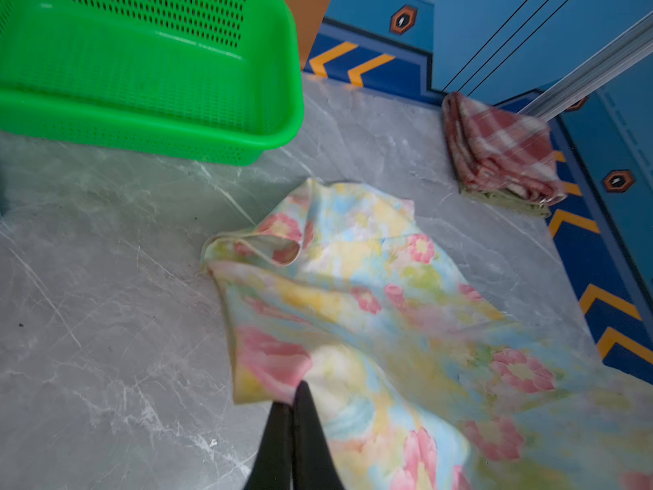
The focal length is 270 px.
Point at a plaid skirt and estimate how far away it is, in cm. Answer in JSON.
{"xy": [500, 152], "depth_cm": 51.9}
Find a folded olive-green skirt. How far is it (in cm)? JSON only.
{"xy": [506, 199], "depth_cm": 55.6}
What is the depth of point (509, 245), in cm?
53.6
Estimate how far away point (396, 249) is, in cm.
37.8
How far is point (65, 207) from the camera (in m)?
0.303
